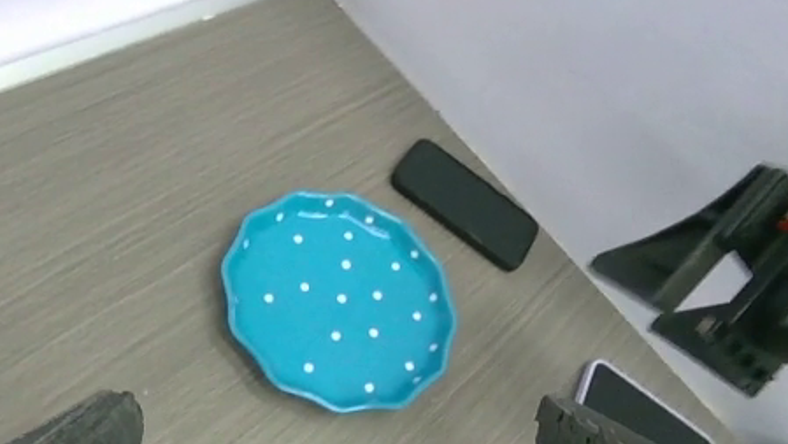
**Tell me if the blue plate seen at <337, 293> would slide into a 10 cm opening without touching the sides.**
No

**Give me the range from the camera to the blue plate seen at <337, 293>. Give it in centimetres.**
56

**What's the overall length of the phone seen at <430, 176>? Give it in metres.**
0.15

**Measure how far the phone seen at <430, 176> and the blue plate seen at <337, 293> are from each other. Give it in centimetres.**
17

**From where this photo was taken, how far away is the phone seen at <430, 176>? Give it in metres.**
0.66

